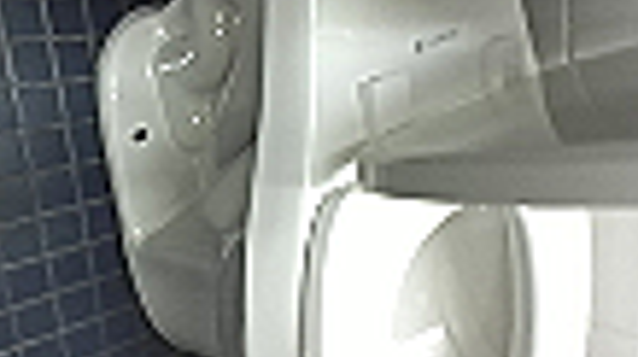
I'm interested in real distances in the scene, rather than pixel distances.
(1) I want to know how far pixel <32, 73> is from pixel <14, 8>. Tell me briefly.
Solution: Approximately 0.075 m.
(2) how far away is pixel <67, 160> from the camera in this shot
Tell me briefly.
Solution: About 0.628 m from the camera.
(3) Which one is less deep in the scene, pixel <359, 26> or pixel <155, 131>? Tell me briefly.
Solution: Pixel <359, 26>.
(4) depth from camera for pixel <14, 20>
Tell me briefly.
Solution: That's 0.579 m.
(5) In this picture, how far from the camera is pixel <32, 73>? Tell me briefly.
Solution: That's 0.595 m.
